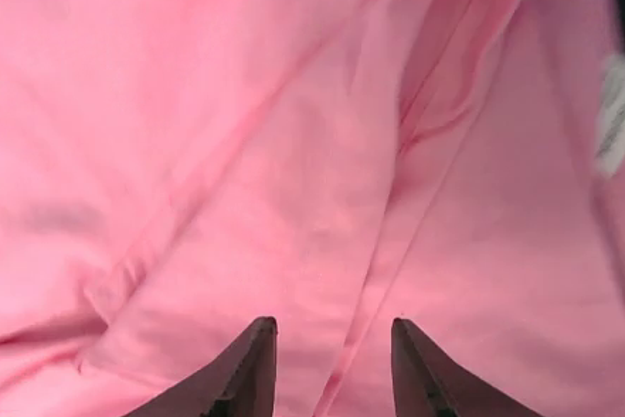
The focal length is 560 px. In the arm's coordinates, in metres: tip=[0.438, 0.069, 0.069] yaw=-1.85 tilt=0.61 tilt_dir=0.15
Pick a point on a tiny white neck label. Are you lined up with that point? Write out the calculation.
Tiny white neck label: pixel (624, 109)
Spot straight below the gripper: (370, 272)
Offset right in the image ≈ 0.074 m
Offset up in the image ≈ 0.055 m
Image right, in the arm's axes = (cos(yaw), sin(yaw)) = (cos(-1.85), sin(-1.85)) = (-0.276, -0.961)
Image up, in the arm's axes = (-sin(yaw), cos(yaw)) = (0.961, -0.276)
Move = offset right × image right + offset up × image up = 0.074 × (-0.276, -0.961) + 0.055 × (0.961, -0.276) = (0.032, -0.086) m
Goal = tip + move = (0.438, 0.069) + (0.032, -0.086) = (0.470, -0.017) m
Length of the move = √(0.032² + (-0.086)²) = 0.092 m
Lined up (within 0.02 m)? 0.092 ≥ 0.02, so no
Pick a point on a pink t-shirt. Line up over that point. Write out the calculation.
Pink t-shirt: pixel (234, 124)
Spot straight below the gripper: (370, 272)
Offset right in the image ≈ -0.048 m
Offset up in the image ≈ 0.050 m
Image right, in the arm's axes = (cos(yaw), sin(yaw)) = (cos(-1.85), sin(-1.85)) = (-0.276, -0.961)
Image up, in the arm's axes = (-sin(yaw), cos(yaw)) = (0.961, -0.276)
Move = offset right × image right + offset up × image up = -0.048 × (-0.276, -0.961) + 0.050 × (0.961, -0.276) = (0.061, 0.032) m
Goal = tip + move = (0.438, 0.069) + (0.061, 0.032) = (0.499, 0.101) m
Length of the move = √(0.061² + 0.032²) = 0.069 m
Lined up before moving (within 0.02 m)? 0.069 ≥ 0.02, so no
